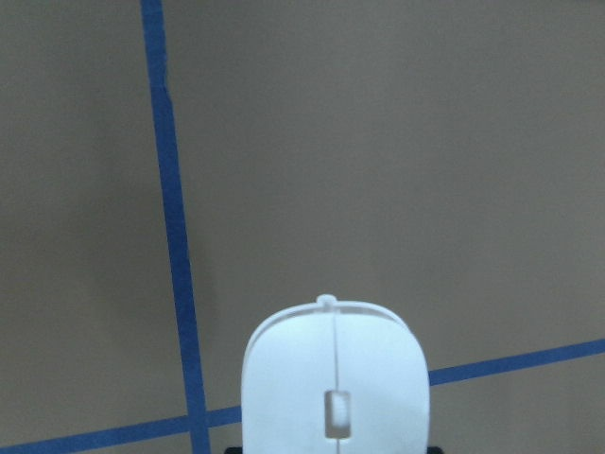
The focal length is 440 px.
Prompt: Less than 0.1 m from the camera: is that where point (532, 120) is?
Response: No

Prompt: What's the camera depth reading for point (28, 285)? Reply in plain English.
Response: The picture puts point (28, 285) at a depth of 0.217 m.

Prompt: Is point (189, 171) more distant from the camera than 0.3 m?
Response: No

Prompt: If I'm looking through this camera, how far away is point (77, 434)? Reply in plain English.
Response: From the lens, point (77, 434) is about 0.231 m away.

Prompt: How far from the camera would you say point (374, 146) is? Reply in plain English.
Response: Looking through the camera, point (374, 146) is about 0.246 m away.

Prompt: From this vantage point, how far off is point (142, 193)? Reply in plain English.
Response: The camera's distance to point (142, 193) comes out to 0.223 m.

